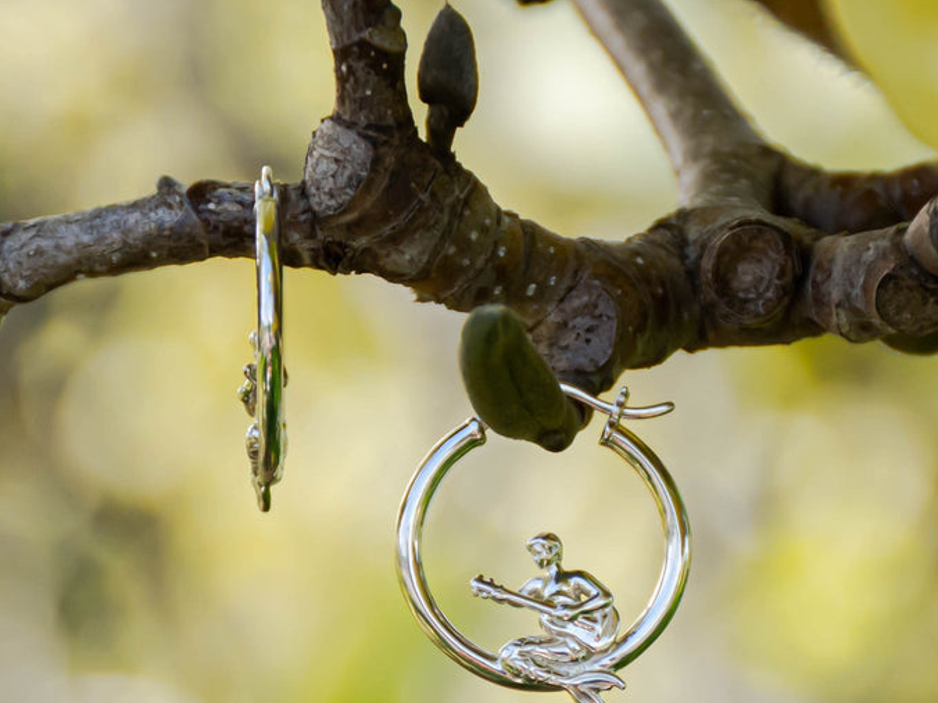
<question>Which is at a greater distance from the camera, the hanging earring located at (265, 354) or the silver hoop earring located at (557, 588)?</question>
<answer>silver hoop earring</answer>
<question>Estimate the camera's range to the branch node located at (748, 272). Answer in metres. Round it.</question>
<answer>0.16</answer>
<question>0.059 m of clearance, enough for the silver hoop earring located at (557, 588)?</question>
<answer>yes</answer>
